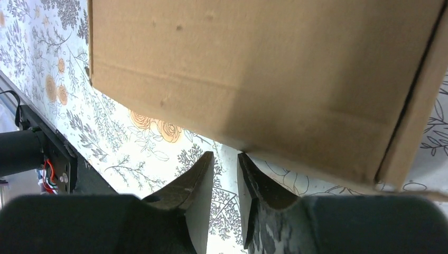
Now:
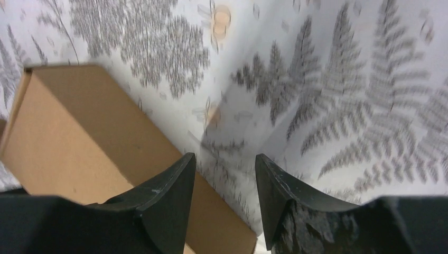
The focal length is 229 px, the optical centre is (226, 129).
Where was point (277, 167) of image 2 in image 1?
on the gripper
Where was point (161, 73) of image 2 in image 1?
out of view
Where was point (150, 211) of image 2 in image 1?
on the gripper
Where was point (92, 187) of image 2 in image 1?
[179, 13]
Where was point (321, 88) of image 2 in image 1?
out of view
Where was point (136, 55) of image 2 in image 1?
out of view
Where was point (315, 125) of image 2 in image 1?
out of view
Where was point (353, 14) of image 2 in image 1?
out of view
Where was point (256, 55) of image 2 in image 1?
out of view
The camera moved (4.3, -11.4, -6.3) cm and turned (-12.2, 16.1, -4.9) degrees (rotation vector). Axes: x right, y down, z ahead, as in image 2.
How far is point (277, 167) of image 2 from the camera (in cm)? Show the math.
In image 1: it moves with the camera, so can't triangulate
Depth by eye ≈ 11.4 cm
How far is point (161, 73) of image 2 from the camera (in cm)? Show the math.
In image 1: out of view, so can't triangulate
Depth by eye ≈ 16.0 cm
